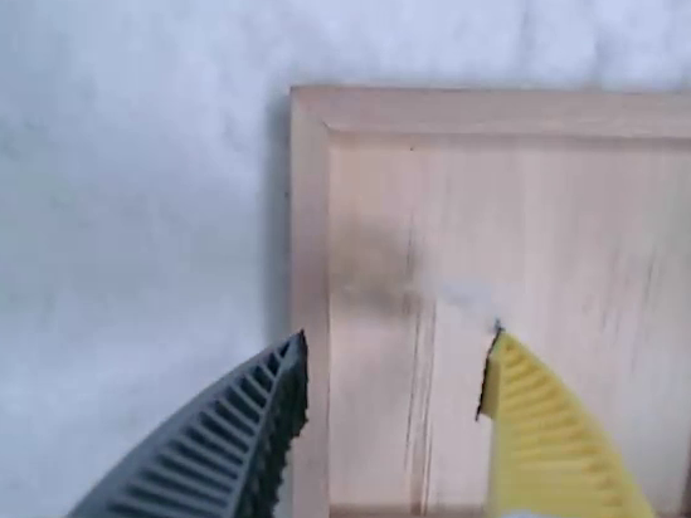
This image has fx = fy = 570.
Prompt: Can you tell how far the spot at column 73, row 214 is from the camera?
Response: About 12.6 centimeters.

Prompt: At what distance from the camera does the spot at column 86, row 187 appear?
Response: About 12.5 centimeters.

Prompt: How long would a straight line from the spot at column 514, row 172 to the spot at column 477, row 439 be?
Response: About 6.6 centimeters.

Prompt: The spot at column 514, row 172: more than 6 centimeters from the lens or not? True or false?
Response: True.

